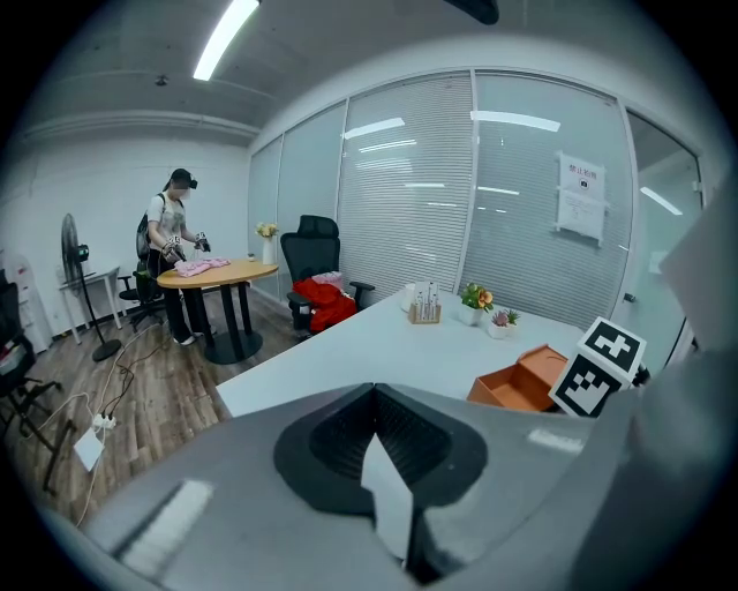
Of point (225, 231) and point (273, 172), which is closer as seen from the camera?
point (273, 172)

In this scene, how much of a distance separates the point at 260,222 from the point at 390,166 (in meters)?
2.04

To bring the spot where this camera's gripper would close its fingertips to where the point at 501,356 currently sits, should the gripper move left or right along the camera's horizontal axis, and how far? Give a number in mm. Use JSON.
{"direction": "right", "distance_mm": 335}

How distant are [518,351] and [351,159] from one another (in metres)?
1.64

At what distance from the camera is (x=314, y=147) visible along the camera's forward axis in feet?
4.45

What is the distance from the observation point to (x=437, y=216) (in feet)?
3.32

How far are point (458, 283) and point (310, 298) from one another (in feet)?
3.11

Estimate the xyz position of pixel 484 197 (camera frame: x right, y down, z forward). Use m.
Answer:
(0.662, -0.590, 0.836)

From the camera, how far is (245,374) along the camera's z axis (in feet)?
0.89

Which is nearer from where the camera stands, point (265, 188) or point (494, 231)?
point (494, 231)

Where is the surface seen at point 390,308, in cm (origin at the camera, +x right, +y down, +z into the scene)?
(6.8, 4.0, 64.7)

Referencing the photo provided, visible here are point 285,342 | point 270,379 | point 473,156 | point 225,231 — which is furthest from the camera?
point 225,231

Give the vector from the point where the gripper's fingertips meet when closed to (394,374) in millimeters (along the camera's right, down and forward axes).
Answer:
(37, 98, 218)

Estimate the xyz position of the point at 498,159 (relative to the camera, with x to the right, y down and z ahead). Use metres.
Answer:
(0.739, -0.810, 0.721)

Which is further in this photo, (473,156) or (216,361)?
(216,361)

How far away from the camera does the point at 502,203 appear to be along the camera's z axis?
79.5 cm

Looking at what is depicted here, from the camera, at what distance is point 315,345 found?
1.281 ft

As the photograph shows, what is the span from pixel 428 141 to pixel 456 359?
4.271 feet

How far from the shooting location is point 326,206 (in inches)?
56.94

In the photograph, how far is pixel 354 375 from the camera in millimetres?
315

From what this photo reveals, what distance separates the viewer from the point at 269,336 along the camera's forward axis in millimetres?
1575

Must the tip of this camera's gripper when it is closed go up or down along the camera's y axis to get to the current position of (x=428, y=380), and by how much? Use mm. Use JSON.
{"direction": "down", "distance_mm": 108}

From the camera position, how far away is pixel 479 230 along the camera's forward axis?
0.91 m

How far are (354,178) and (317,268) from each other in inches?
31.12

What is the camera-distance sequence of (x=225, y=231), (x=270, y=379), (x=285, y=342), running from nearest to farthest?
1. (x=270, y=379)
2. (x=285, y=342)
3. (x=225, y=231)

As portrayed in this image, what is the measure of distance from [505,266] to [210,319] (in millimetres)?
2883

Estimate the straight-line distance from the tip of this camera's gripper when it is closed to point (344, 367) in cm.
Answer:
24.8
